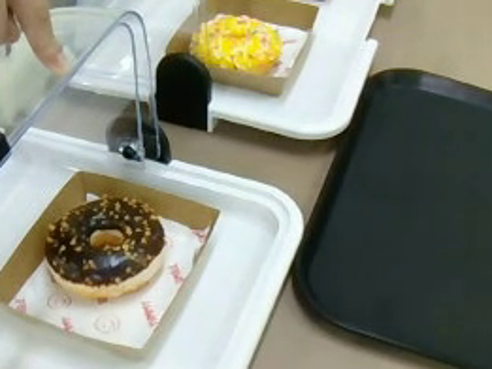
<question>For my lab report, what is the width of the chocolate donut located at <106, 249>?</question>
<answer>Just about 3.6 inches.</answer>
